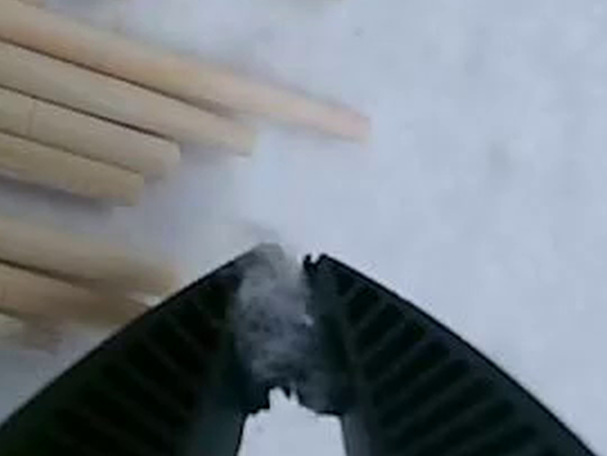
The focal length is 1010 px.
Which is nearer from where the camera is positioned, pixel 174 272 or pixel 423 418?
pixel 423 418

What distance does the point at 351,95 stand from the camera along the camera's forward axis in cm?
15.2

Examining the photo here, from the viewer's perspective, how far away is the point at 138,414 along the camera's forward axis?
0.344 feet

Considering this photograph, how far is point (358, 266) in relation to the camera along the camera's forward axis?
0.499ft

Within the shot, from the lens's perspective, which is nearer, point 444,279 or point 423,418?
point 423,418

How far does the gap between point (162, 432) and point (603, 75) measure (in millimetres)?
100

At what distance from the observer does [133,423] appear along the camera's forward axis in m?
0.104

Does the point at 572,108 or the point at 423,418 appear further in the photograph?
the point at 572,108

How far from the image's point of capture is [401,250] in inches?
6.07

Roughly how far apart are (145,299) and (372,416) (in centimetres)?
4.9

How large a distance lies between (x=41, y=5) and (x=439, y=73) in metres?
0.060

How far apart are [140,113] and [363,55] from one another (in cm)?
3.5

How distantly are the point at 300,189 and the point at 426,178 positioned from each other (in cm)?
2.0

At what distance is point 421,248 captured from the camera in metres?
0.155

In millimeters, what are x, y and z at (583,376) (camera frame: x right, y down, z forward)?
(45, 24, 163)

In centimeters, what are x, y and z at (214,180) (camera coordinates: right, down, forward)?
(-1.3, -0.7, 14.6)

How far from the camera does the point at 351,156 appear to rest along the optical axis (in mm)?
152

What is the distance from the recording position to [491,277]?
0.159 m

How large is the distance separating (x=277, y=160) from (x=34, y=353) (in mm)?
43

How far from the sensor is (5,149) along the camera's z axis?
13.4cm

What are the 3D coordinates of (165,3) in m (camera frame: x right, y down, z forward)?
(-0.020, -0.032, 0.144)
